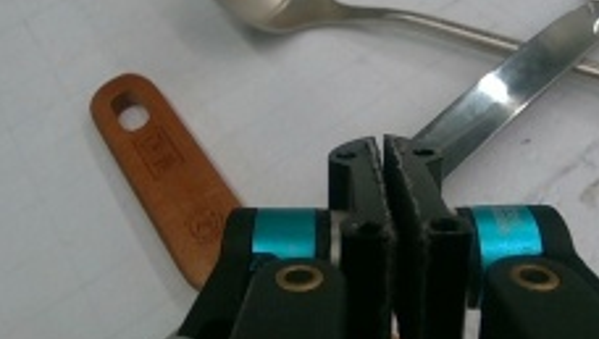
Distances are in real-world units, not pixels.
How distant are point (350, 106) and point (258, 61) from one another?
0.042 meters

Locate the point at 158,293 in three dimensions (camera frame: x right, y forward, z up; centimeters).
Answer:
(-4.0, 16.7, -3.6)

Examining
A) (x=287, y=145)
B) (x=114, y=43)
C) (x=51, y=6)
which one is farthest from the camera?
(x=51, y=6)

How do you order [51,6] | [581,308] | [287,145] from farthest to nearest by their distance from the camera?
[51,6] > [287,145] > [581,308]

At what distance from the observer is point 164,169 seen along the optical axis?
0.593ft

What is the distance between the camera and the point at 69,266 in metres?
0.176

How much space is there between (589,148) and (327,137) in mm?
82

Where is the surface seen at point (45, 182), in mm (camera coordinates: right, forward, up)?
(-86, 197, -4)

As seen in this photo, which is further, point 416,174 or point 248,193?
point 248,193

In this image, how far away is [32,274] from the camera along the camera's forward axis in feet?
0.580

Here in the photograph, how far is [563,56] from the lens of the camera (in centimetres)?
17.8

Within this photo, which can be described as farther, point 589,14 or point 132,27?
point 132,27

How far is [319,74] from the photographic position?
20.6cm

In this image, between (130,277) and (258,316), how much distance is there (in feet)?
0.391

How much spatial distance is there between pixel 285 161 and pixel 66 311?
79mm

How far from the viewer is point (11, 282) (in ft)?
0.578

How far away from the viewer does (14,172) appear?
0.201 metres

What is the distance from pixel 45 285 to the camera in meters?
0.174

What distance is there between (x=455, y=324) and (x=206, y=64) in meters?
0.163

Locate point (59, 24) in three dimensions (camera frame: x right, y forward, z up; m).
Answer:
(-0.102, 0.245, 0.061)

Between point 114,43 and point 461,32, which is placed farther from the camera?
point 114,43

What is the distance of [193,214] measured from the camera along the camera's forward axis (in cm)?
16.9

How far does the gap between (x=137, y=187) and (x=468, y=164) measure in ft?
0.337
